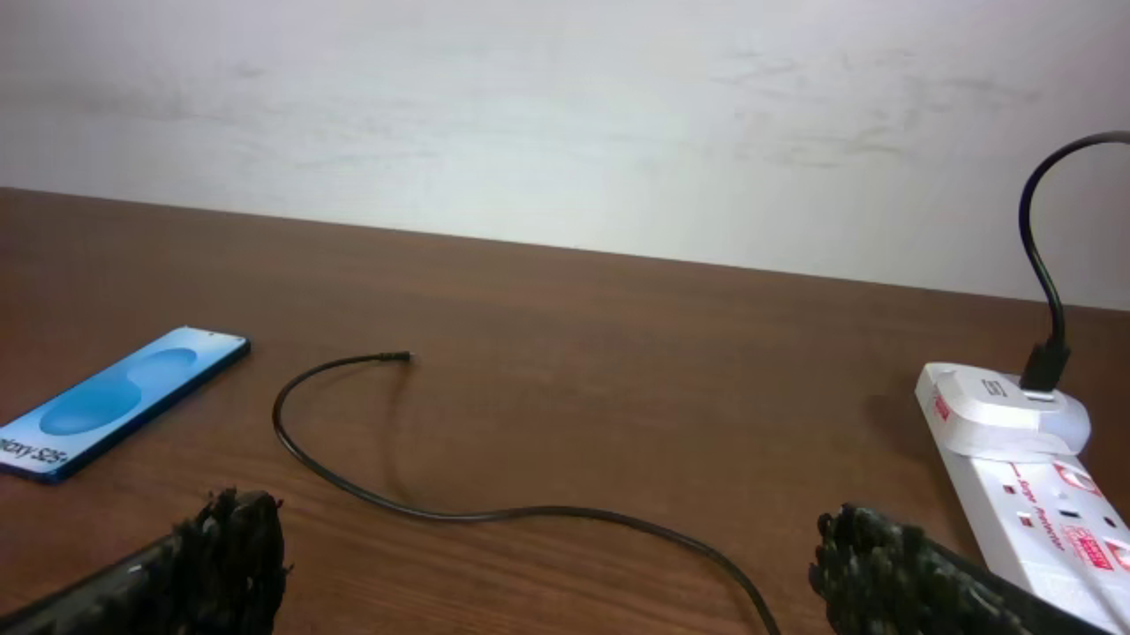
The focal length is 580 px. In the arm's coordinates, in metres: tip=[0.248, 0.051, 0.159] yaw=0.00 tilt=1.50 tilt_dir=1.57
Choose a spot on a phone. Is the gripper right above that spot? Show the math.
Phone: pixel (73, 429)
Spot straight below the gripper: below the picture
Error right in the picture ≈ -0.309 m
Error up in the picture ≈ 0.210 m
Picture right, in the arm's axes = (cos(yaw), sin(yaw)) = (cos(0.00), sin(0.00)) = (1.000, 0.000)
Picture up, in the arm's axes = (-sin(yaw), cos(yaw)) = (0.000, 1.000)
Move = error right × picture right + error up × picture up = -0.309 × (1.000, 0.000) + 0.210 × (0.000, 1.000) = (-0.309, 0.210) m
Target = tip + move = (0.248, 0.051) + (-0.309, 0.210) = (-0.061, 0.261) m
Length of the move = √((-0.309)² + 0.210²) = 0.374 m
Lined up (within 0.02 m)? 0.374 ≥ 0.02, so no
